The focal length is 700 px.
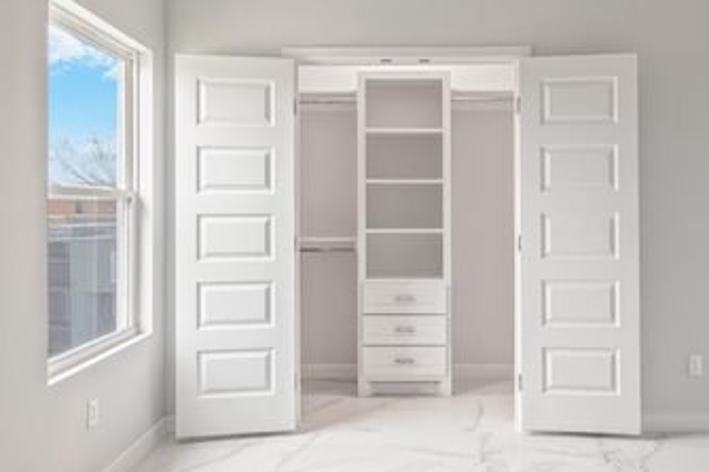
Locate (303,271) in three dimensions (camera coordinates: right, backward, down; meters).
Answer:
(-0.39, -5.60, 0.28)

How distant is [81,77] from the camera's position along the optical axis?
10.9ft

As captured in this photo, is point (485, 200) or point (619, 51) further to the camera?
point (485, 200)

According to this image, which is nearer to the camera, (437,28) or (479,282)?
(437,28)

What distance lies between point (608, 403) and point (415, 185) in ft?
7.35

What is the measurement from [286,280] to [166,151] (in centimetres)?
101

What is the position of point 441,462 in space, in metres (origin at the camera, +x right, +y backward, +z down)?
(0.44, -3.54, 1.14)

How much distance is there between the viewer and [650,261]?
3.95m

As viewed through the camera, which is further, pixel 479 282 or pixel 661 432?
pixel 479 282

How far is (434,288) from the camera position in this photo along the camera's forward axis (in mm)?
5000

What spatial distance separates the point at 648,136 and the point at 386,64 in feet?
5.18

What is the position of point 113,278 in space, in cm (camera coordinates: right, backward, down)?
(-123, -371, 21)

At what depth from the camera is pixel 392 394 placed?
498cm

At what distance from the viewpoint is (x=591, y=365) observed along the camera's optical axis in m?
3.89

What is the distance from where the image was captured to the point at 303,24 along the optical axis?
13.4 feet

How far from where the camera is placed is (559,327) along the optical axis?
391 cm

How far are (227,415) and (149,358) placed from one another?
1.75 ft

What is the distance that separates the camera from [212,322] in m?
4.00

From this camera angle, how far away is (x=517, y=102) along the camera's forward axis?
3.95m

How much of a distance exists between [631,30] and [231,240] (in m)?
2.58

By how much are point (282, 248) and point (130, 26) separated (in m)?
1.40
